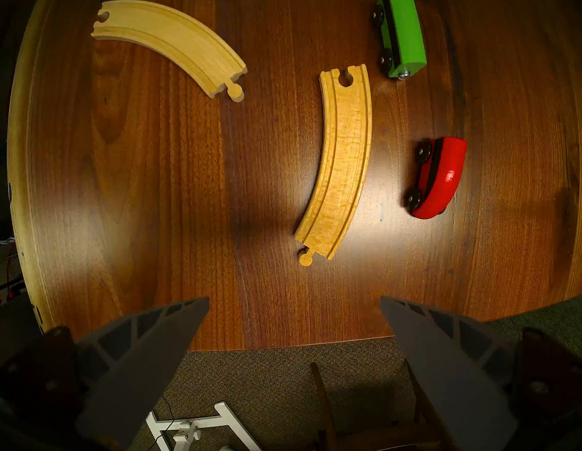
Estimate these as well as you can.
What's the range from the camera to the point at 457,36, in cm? The point at 457,36 sits about 20.0 cm away.
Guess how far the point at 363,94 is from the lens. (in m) I'd say 0.200 m.
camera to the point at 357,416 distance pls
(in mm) Roughly 1196 mm.
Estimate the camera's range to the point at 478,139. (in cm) Roughly 21.7 cm.
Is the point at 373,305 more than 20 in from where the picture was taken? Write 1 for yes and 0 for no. 0
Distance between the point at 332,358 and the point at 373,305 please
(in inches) 41.5 in
